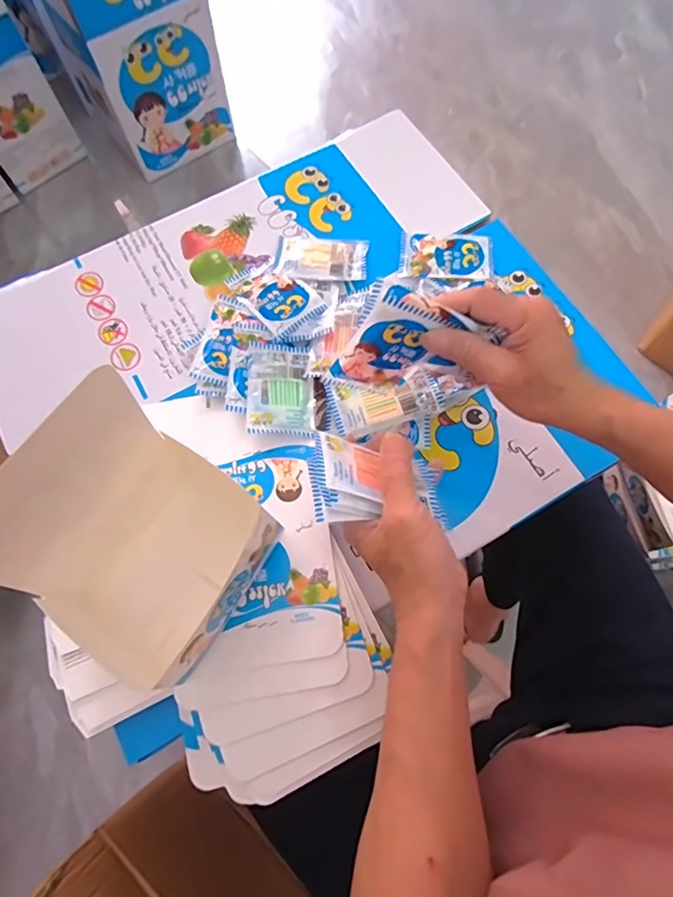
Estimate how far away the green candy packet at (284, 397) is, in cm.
49.2
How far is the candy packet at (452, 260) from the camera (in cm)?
55.1
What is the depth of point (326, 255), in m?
0.552
